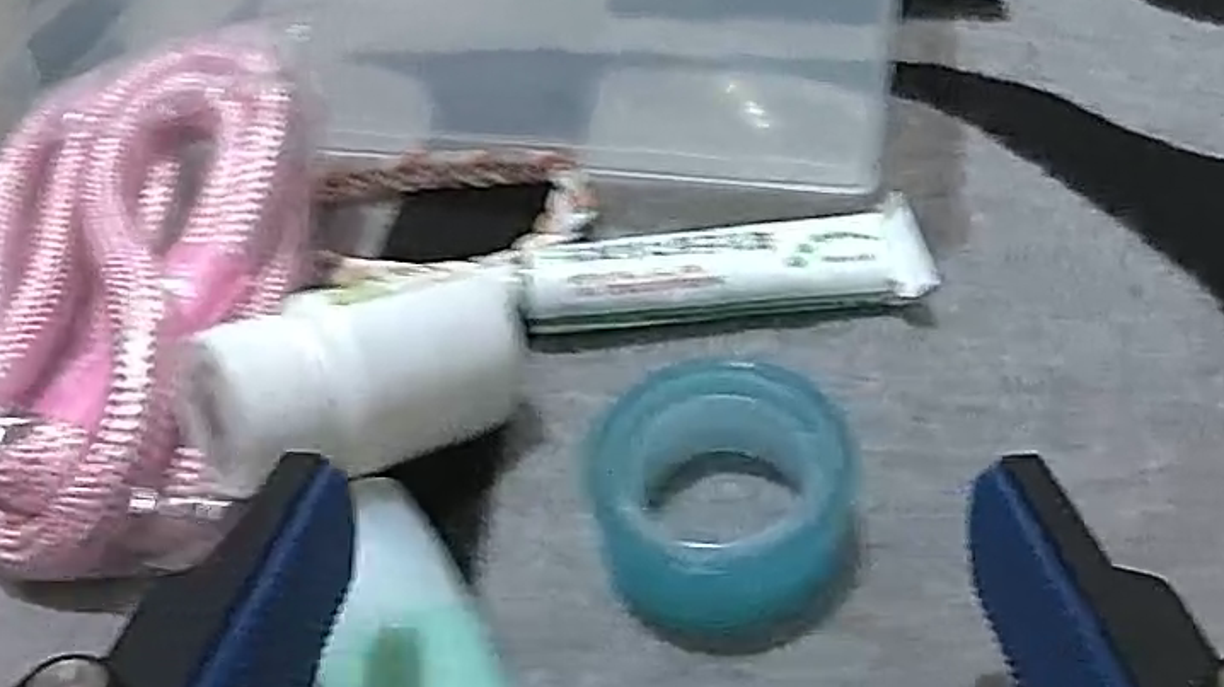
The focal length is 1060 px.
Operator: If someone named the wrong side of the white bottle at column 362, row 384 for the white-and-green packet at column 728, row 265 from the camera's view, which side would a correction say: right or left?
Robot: right
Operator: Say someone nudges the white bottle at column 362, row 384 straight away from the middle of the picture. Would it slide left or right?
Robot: left
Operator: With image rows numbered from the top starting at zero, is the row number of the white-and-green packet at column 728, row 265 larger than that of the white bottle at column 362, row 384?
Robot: no
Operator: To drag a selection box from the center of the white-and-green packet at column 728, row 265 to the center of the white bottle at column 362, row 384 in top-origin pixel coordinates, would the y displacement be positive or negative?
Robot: positive
